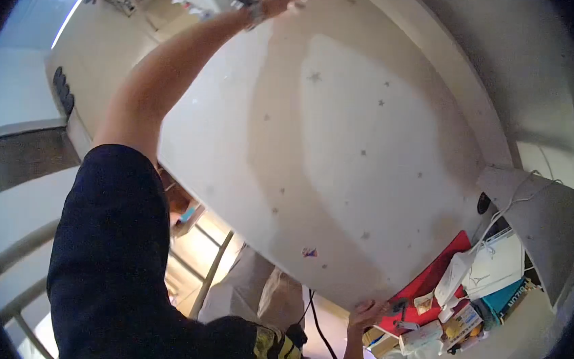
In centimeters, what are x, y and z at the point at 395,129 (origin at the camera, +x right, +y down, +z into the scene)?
(21.6, -9.9, 36.8)

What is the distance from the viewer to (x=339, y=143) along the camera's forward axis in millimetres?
376

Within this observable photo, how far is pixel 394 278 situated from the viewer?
0.46 m

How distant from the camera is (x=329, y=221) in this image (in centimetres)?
41.9

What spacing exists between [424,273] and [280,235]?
43.3cm

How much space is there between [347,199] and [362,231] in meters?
0.09

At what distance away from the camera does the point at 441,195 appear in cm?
40.3

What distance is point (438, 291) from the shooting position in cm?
44.7

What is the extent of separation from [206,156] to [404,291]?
0.62 meters

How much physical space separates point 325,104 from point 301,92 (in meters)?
0.05

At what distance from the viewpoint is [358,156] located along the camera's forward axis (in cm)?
38.2

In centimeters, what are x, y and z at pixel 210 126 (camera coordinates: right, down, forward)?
(-14.7, -10.2, 37.2)

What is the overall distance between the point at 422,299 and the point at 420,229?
0.27 metres

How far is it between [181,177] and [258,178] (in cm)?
16.4

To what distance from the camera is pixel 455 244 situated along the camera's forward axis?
43.2 centimetres

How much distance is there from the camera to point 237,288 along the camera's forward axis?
22.53 inches

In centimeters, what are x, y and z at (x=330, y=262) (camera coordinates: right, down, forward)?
(9.8, 18.9, 44.1)

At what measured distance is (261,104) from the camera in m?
0.36
